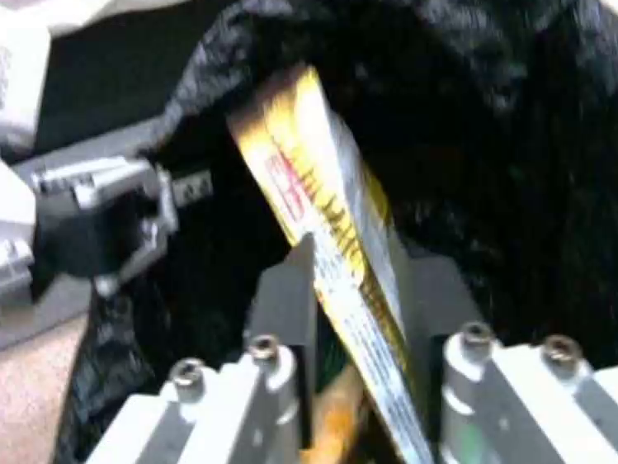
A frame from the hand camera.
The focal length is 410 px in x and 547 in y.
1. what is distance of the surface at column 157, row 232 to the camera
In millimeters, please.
It's about 225 mm away.
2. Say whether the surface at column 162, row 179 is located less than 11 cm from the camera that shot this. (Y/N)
N
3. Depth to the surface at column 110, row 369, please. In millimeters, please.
I'd estimate 219 mm.
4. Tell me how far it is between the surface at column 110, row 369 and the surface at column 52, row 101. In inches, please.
Somewhere around 16.1 in.
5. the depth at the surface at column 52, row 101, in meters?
It's 0.516 m away.
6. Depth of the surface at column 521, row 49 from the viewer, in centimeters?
18.1 cm from the camera.
